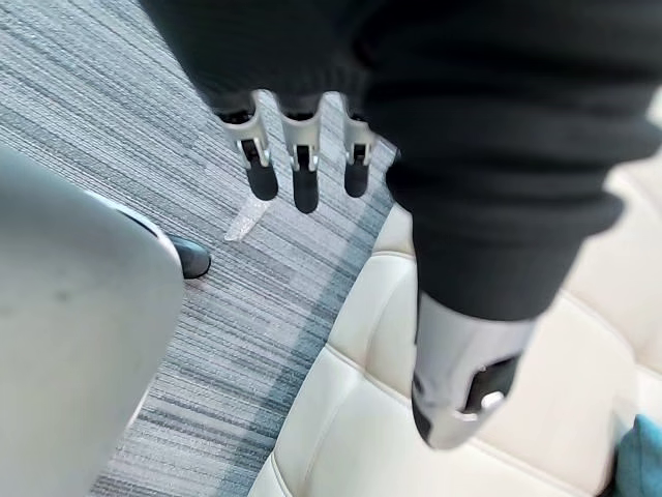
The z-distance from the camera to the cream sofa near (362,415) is 374 millimetres.
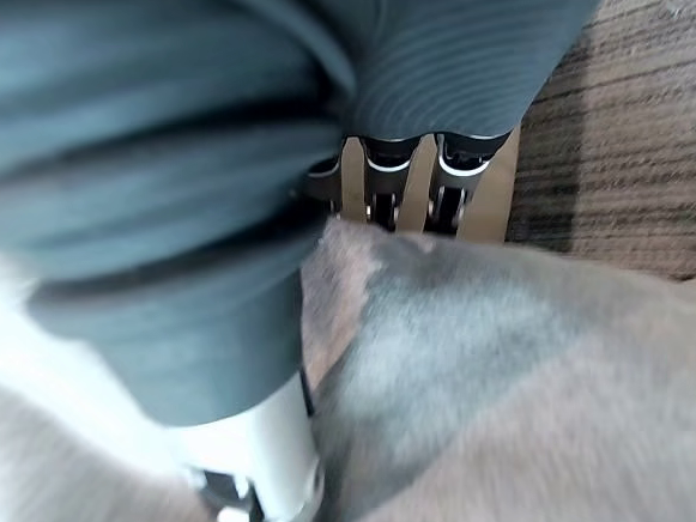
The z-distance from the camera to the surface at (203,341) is 60 millimetres.
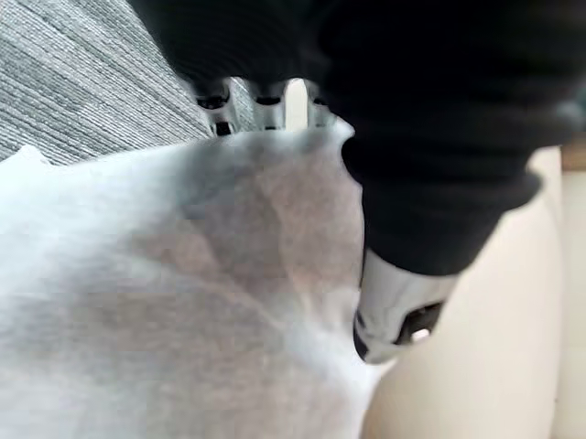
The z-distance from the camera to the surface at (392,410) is 156 millimetres.
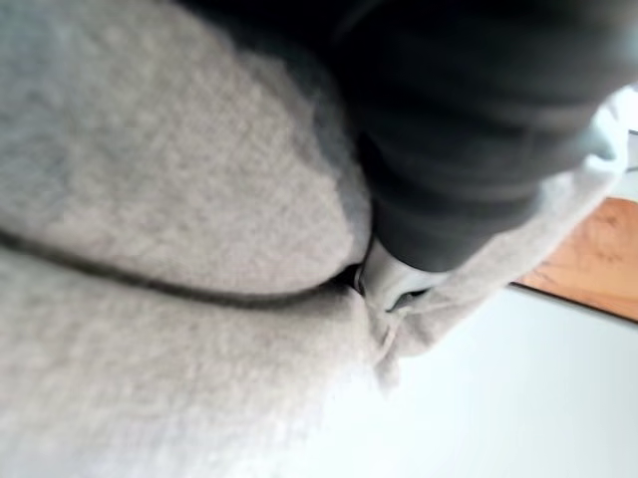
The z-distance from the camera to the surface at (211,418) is 69 millimetres.
